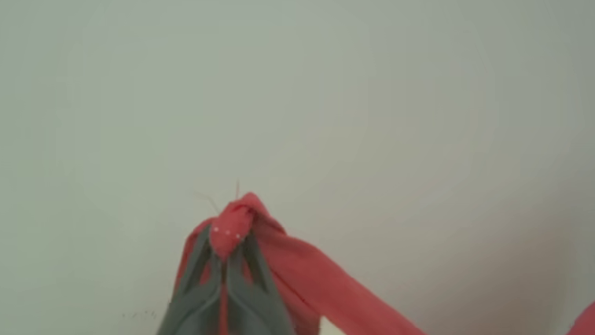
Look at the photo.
- Depth ordering question: the spot at pixel (212, 13) in front of the spot at pixel (117, 262) relative to the camera? Answer in JSON.
- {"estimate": false}
- Please tell me the depth of the spot at pixel (3, 305) as seen from the camera. Give it in millimeters. Answer in JSON.
- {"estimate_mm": 183}
- Camera-to-spot at pixel (31, 308) range, in millimeters? Answer in JSON.
- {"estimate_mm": 190}
- Work out how far the spot at pixel (31, 308) is from the spot at pixel (170, 119). Give it in millimeters. Answer in JSON.
- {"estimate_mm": 167}
